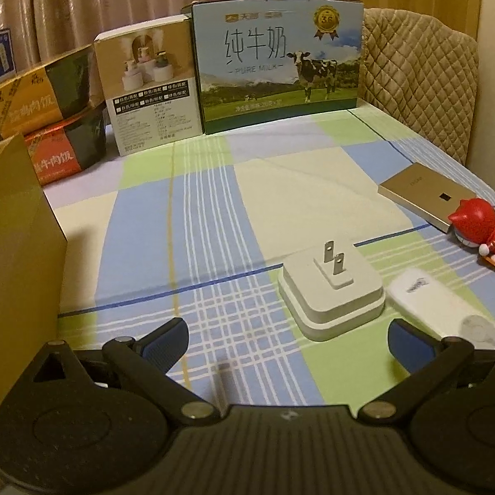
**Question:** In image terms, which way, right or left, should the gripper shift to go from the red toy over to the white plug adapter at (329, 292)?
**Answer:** left

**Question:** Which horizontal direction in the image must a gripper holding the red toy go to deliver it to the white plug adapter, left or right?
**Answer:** left

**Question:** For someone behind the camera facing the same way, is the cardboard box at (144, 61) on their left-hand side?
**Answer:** yes

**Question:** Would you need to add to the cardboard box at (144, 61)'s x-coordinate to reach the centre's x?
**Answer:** yes

